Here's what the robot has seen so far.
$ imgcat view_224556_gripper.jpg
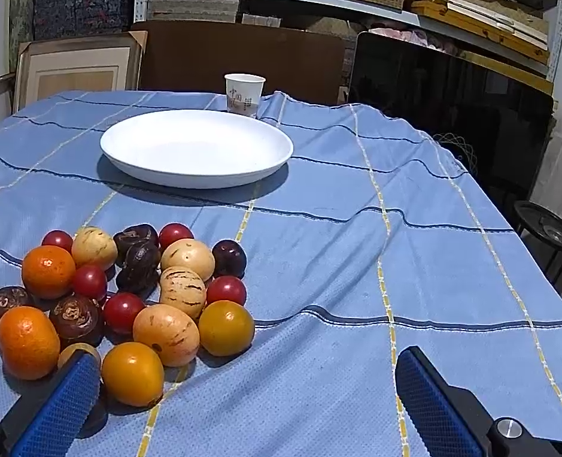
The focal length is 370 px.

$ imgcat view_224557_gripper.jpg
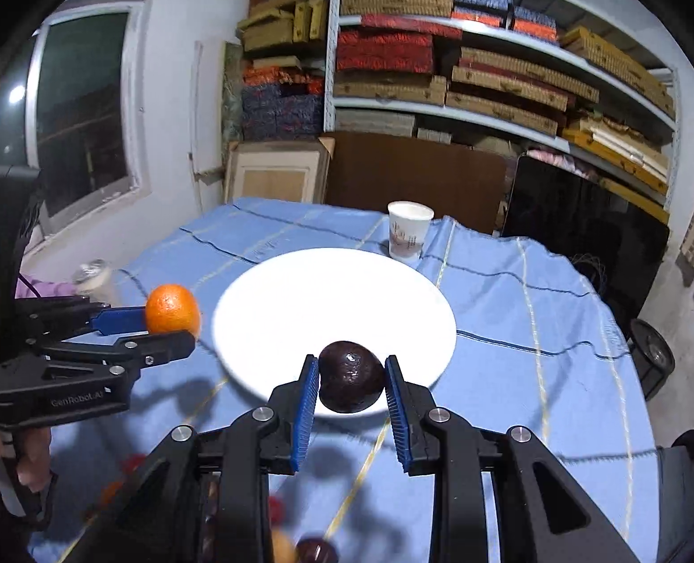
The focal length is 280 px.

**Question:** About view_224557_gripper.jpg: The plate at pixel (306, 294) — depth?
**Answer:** 350 mm

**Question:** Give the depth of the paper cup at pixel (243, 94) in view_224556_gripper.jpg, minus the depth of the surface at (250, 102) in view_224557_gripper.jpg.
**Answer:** -711 mm

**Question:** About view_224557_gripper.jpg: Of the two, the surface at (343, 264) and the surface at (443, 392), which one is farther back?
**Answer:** the surface at (343, 264)

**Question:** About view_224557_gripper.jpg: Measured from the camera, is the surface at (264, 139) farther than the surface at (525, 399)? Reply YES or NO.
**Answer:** YES

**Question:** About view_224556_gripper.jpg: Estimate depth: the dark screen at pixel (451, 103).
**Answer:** 1352 mm

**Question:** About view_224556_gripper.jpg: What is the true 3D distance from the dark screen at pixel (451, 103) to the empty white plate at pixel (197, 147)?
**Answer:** 1244 mm

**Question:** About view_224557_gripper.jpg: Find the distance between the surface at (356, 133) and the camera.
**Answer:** 1182 mm

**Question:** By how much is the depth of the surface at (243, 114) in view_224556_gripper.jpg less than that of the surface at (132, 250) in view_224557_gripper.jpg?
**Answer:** 437 mm

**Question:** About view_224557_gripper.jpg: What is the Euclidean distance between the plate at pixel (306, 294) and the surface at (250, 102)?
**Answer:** 1578 mm

